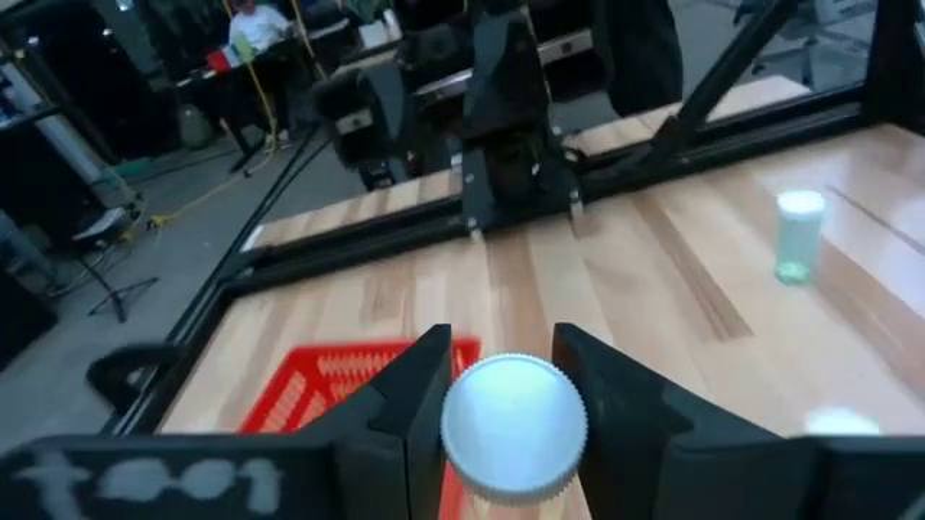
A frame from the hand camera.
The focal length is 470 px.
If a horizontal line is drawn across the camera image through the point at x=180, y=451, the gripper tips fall above it.
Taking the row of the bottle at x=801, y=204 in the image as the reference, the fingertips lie below it.
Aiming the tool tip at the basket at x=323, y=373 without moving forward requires 11.8cm to the left and 14.1cm down.
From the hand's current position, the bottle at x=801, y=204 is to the right.
